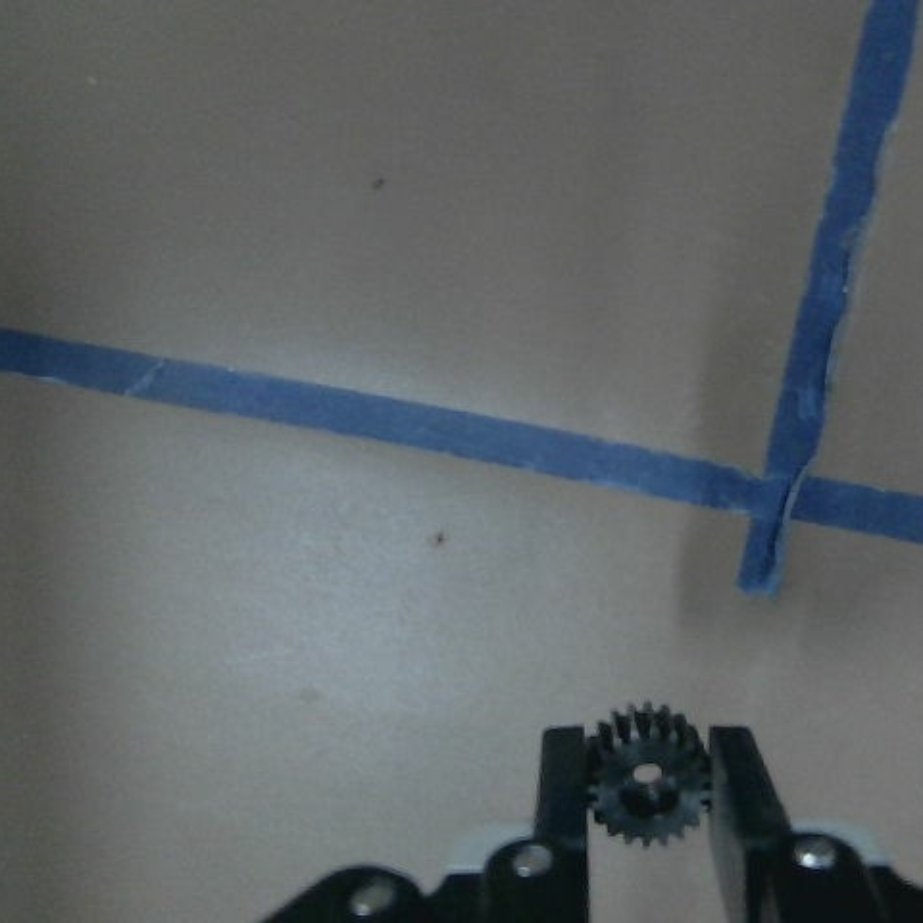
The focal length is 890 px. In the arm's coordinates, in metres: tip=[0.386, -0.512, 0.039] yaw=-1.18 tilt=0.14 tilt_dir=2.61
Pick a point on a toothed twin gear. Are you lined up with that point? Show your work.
Toothed twin gear: pixel (647, 754)
Where the gripper would land: (648, 789)
Error right in the image ~ 0.001 m
Error up in the image ~ 0.015 m
Image right, in the arm's axes = (cos(yaw), sin(yaw)) = (cos(-1.18), sin(-1.18)) = (0.381, -0.925)
Image up, in the arm's axes = (-sin(yaw), cos(yaw)) = (0.925, 0.381)
Move = error right * image right + error up * image up = 0.001 * (0.381, -0.925) + 0.015 * (0.925, 0.381) = (0.014, 0.005) m
New position = tip + move = (0.386, -0.512) + (0.014, 0.005) = (0.400, -0.507) m
Length of the move = sqrt(0.014**2 + 0.005**2) = 0.015 m
Lined up (within 0.02 m)? 0.015 < 0.02, so yes
